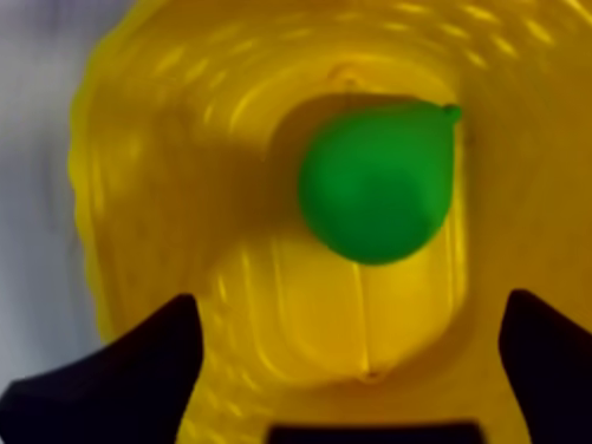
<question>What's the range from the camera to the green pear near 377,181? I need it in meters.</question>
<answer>I'd say 0.203 m.</answer>
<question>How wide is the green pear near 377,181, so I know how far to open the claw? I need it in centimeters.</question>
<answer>Probably around 7.3 cm.</answer>
